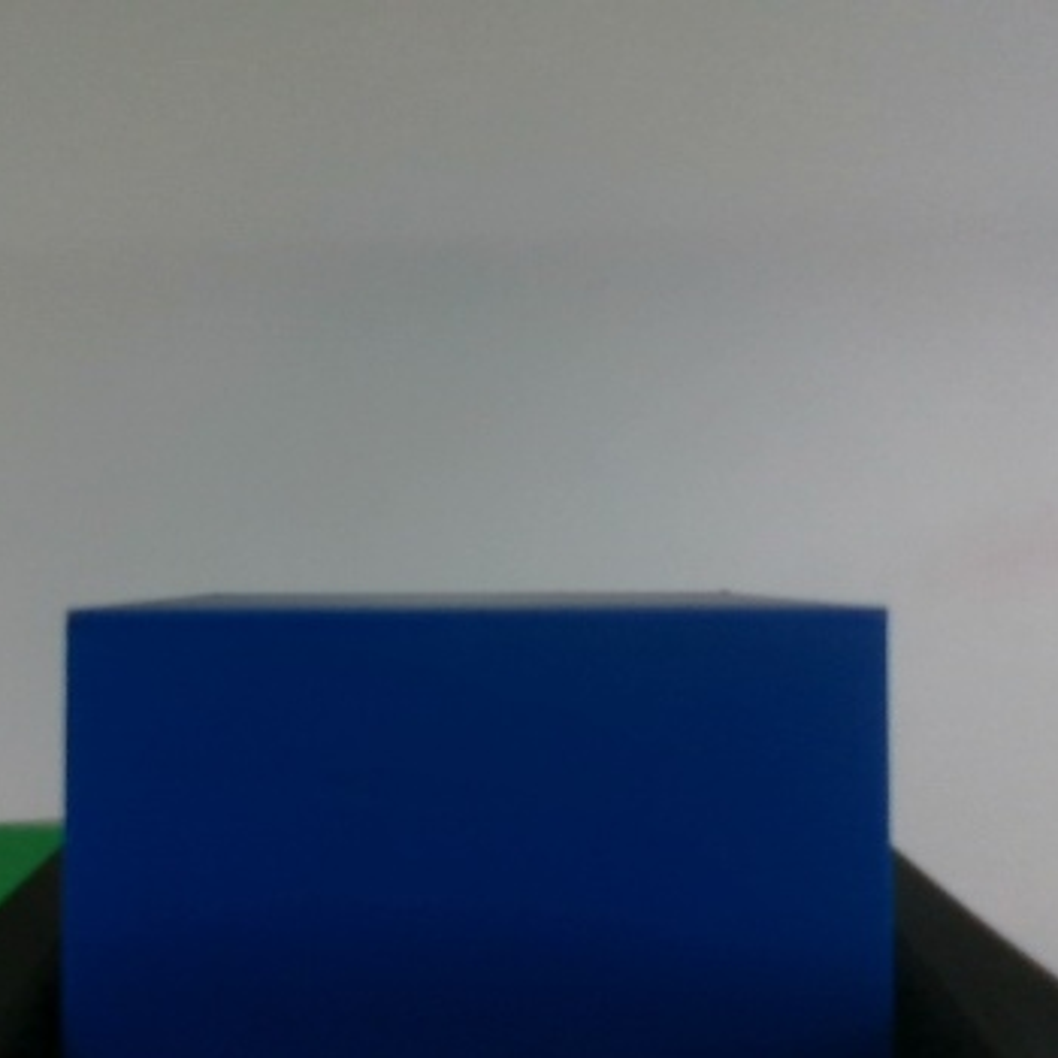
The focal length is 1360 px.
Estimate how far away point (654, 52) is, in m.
0.35
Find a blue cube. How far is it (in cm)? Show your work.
Location: (473, 850)
Endpoints: (64, 841), (887, 841)
Apparent size = 887 - 64 = 823 px
Actual size ~ 5.2 cm
Distance = focal length * actual size / apparent size = 1360 * 5.2 / 823 = 8.6 cm
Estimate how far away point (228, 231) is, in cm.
35.3
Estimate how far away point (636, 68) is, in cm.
35.5
